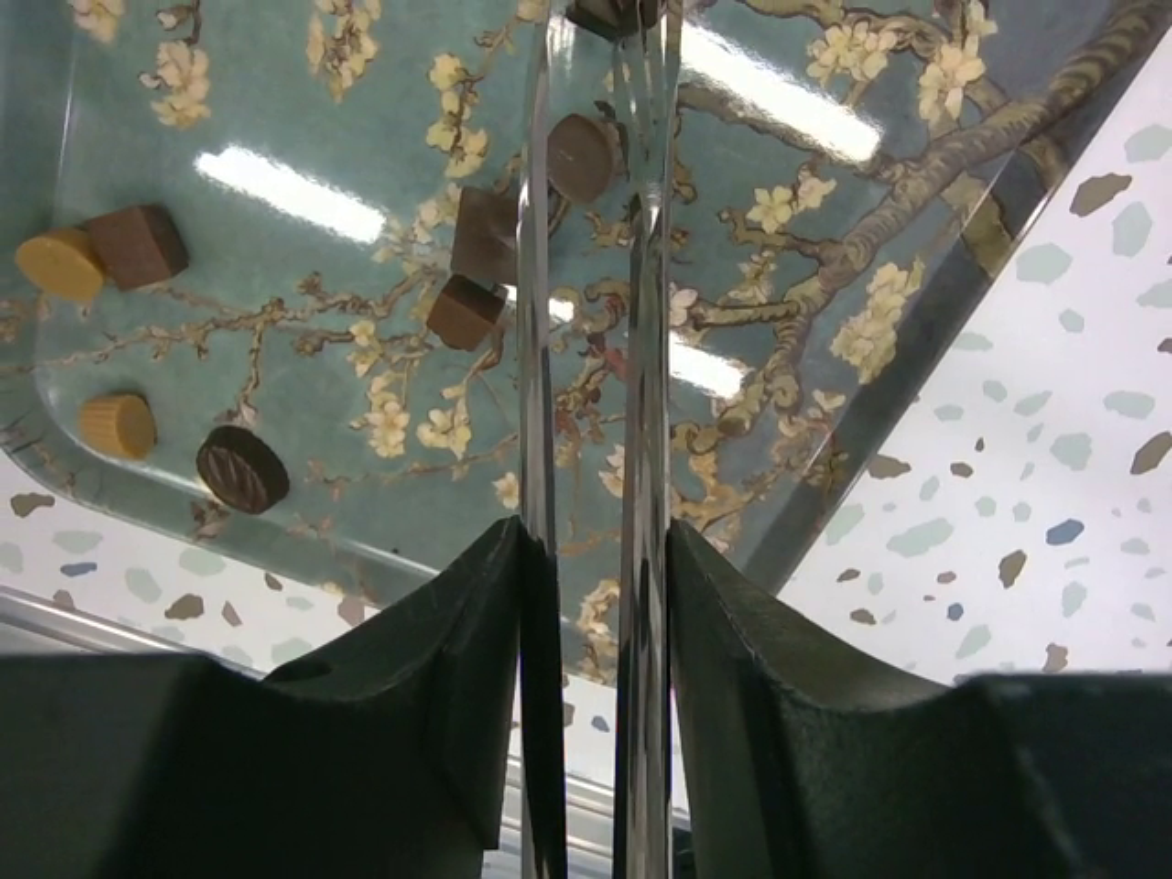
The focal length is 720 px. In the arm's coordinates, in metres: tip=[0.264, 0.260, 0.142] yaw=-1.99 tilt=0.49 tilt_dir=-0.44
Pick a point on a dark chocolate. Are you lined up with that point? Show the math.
Dark chocolate: pixel (242, 471)
Going straight down, the gripper lands at: (593, 371)
Offset right in the image ≈ -0.130 m
Offset up in the image ≈ -0.035 m
Image right, in the arm's axes = (cos(yaw), sin(yaw)) = (cos(-1.99), sin(-1.99)) = (-0.407, -0.913)
Image up, in the arm's axes = (-sin(yaw), cos(yaw)) = (0.913, -0.407)
Move = offset right * image right + offset up * image up = -0.130 * (-0.407, -0.913) + (-0.035) * (0.913, -0.407) = (0.021, 0.133) m
Goal = tip + move = (0.264, 0.260) + (0.021, 0.133) = (0.285, 0.393) m
Length of the move = sqrt(0.021^2 + 0.133^2) = 0.135 m
Lined up (within 0.02 m)? 0.135 >= 0.02, so no
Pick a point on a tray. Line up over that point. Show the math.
Tray: pixel (861, 182)
Going straight down, the gripper lands at: (593, 371)
Offset right in the image ≈ 0.089 m
Offset up in the image ≈ 0.066 m
Image right, in the arm's axes = (cos(yaw), sin(yaw)) = (cos(-1.99), sin(-1.99)) = (-0.407, -0.913)
Image up, in the arm's axes = (-sin(yaw), cos(yaw)) = (0.913, -0.407)
Move = offset right * image right + offset up * image up = 0.089 * (-0.407, -0.913) + 0.066 * (0.913, -0.407) = (0.024, -0.108) m
Goal = tip + move = (0.264, 0.260) + (0.024, -0.108) = (0.288, 0.152) m
Length of the move = sqrt(0.024^2 + (-0.108)^2) = 0.111 m
Already lined up (within 0.02 m)? 0.111 >= 0.02, so no
